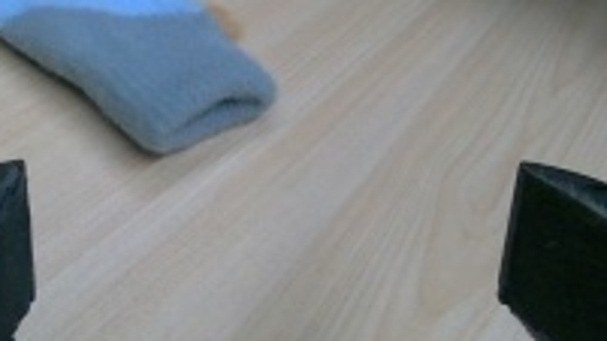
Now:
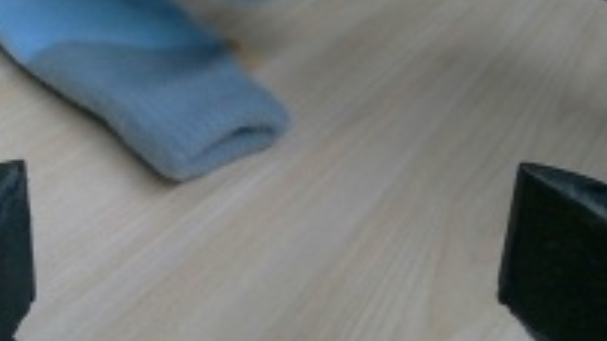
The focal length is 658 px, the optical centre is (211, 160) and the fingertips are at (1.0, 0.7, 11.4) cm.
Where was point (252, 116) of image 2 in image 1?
[237, 86]
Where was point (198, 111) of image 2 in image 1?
[181, 80]
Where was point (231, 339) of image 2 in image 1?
[215, 319]
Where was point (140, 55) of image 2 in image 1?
[120, 23]
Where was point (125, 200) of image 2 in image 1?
[104, 174]
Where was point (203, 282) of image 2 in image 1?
[186, 259]
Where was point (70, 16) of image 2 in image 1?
out of view
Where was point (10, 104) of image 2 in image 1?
out of view
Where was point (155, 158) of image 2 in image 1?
[135, 130]
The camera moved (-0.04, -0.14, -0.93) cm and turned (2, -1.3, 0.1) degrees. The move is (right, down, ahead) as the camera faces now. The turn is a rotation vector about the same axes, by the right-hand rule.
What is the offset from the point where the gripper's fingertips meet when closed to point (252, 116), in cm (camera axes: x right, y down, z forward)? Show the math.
Match in image 1: (237, 86)
Lens distortion: small
Corrected for the turn = (237, 86) rotated by (-2, 1.3, -0.1) degrees = (252, 109)
Parallax in y = 109 - 116 = -7 px, too small to triangulate
Estimated depth ≈ 20.9 cm
Right of the camera = (x - centre x) × depth / focal length = (252 - 211) × 20.9 / 658 = 1.3 cm
Down from the camera = (y - centre y) × depth / focal length = (116 - 160) × 20.9 / 658 = -1.4 cm
From the fingertips = (right, down, depth) - fingertips = (1.3, -1.4, 20.9) - (1.0, 0.7, 11.4) = (0.3, -2.1, 9.5) cm
If I closed now, would that point be between the fingertips? no
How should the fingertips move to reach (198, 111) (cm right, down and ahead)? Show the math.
Match in image 1: (181, 80)
Lens distortion: small
Corrected for the turn = (181, 80) rotated by (-2, 1.3, -0.1) degrees = (196, 103)
Parallax in y = 103 - 111 = -8 px, too small to triangulate
Estimated depth ≈ 20.1 cm
Right of the camera = (x - centre x) × depth / focal length = (198 - 211) × 20.1 / 658 = -0.4 cm
Down from the camera = (y - centre y) × depth / focal length = (111 - 160) × 20.1 / 658 = -1.5 cm
From the fingertips = (right, down, depth) - fingertips = (-0.4, -1.5, 20.1) - (1.0, 0.7, 11.4) = (-1.4, -2.2, 8.7) cm
If I closed now, would that point be between the fingertips? no
